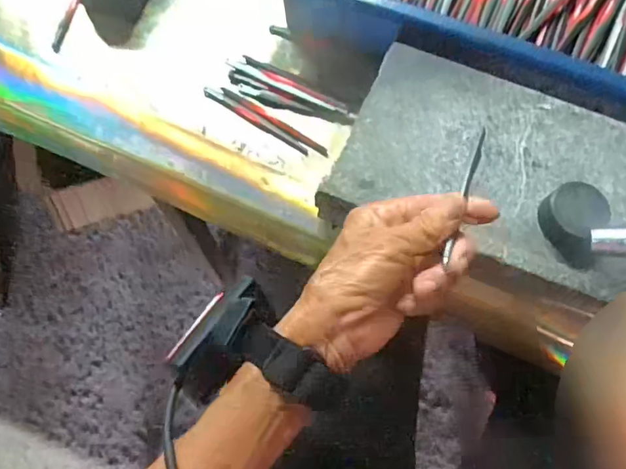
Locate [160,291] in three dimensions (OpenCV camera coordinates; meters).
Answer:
(-0.271, 0.102, 0.918)

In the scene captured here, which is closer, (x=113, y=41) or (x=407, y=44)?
(x=407, y=44)

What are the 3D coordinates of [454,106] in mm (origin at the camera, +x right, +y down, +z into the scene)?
(101, -92, 370)

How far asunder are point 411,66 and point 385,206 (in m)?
0.133

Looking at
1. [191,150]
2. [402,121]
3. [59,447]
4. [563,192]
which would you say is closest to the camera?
[563,192]

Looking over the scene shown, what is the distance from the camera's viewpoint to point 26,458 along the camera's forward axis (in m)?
0.833

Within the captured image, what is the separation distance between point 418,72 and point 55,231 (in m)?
0.743

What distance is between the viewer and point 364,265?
271 mm

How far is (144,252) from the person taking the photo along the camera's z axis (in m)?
0.925

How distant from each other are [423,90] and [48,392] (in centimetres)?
80.7

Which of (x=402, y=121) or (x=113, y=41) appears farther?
(x=113, y=41)

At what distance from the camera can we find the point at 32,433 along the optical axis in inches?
33.31

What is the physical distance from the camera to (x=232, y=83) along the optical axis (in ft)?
1.413

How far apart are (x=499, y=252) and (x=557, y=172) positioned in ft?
0.243

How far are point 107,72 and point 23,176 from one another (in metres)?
0.523

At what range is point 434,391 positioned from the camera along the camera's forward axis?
35.33 inches

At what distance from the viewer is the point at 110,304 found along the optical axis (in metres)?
0.897

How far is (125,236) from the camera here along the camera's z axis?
0.925m

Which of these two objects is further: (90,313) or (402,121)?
(90,313)

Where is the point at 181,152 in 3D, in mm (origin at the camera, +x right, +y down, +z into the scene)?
(-108, -67, 425)

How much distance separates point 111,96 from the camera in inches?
17.05

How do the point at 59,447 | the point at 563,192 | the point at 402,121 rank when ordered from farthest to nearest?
the point at 59,447, the point at 402,121, the point at 563,192
